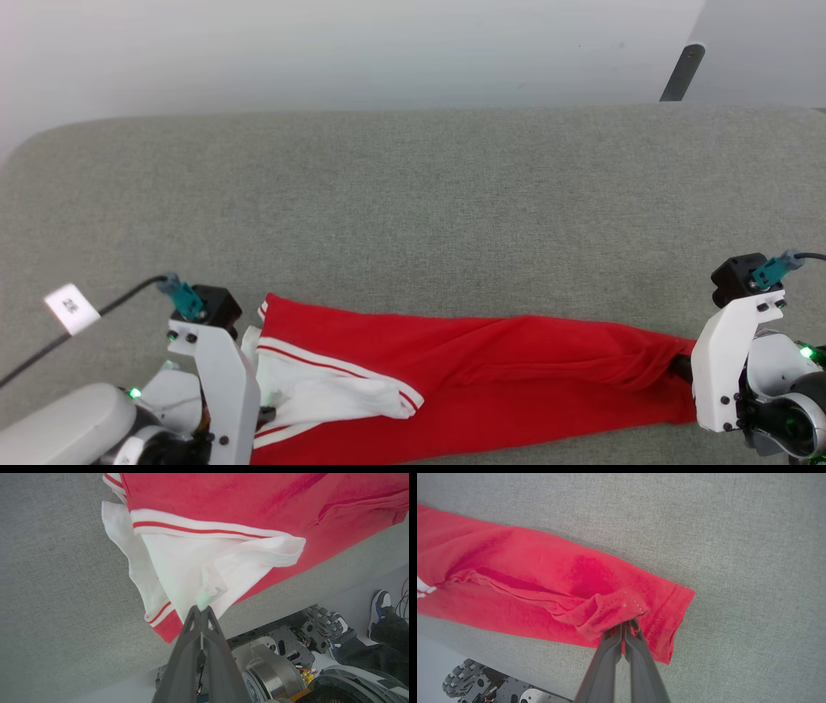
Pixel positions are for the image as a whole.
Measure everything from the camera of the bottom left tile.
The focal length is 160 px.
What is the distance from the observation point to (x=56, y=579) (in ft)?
0.536

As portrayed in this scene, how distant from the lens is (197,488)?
6.19 inches

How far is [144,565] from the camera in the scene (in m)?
0.157

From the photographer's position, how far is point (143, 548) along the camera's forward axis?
6.11 inches

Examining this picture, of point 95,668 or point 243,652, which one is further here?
point 243,652

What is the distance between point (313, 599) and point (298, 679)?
237mm

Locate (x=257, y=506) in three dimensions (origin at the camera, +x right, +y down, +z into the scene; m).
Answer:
(0.060, -0.086, 0.173)

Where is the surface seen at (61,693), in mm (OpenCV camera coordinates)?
(-185, 144, 192)

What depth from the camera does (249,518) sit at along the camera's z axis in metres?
0.174

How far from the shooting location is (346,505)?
0.198 metres

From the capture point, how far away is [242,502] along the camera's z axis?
16.8cm

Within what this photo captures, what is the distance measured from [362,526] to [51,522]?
1.312ft

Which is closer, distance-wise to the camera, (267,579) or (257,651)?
(267,579)

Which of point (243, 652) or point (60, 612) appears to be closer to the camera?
point (60, 612)

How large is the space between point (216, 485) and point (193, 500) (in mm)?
31

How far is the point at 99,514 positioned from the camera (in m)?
0.161

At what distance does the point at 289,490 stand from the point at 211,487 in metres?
0.095
